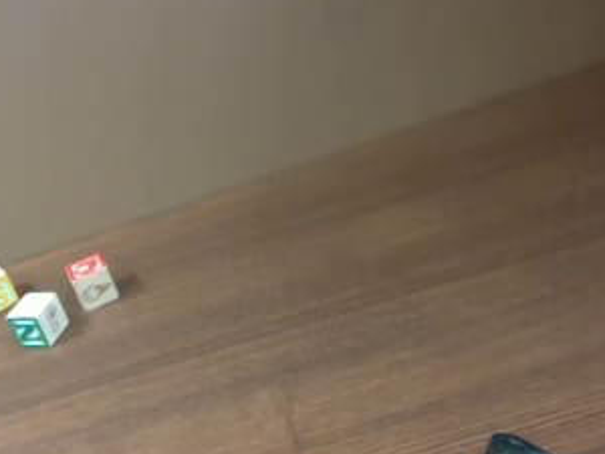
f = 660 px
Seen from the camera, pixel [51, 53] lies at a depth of 53.7 cm.
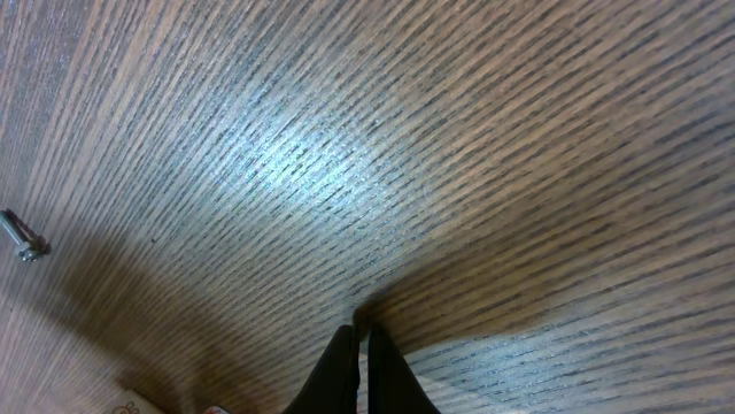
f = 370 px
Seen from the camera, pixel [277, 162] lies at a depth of 8.5 cm.
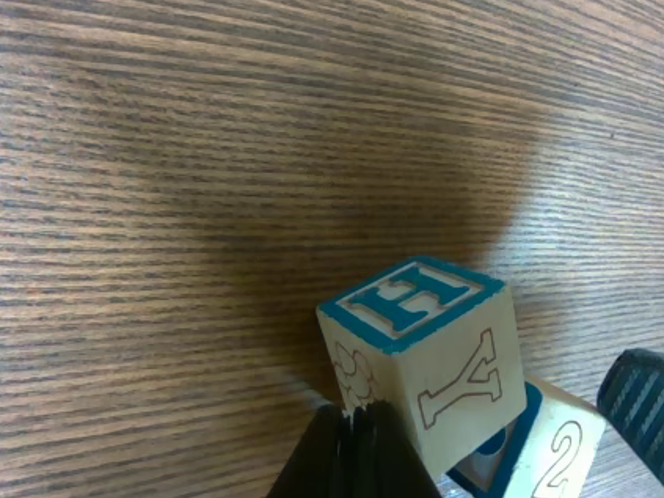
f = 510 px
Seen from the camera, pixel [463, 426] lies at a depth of 9.6 cm.
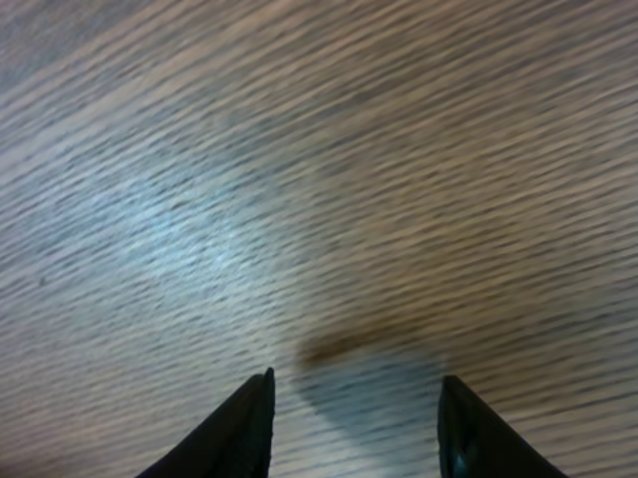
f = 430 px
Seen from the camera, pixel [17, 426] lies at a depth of 13.5 cm.
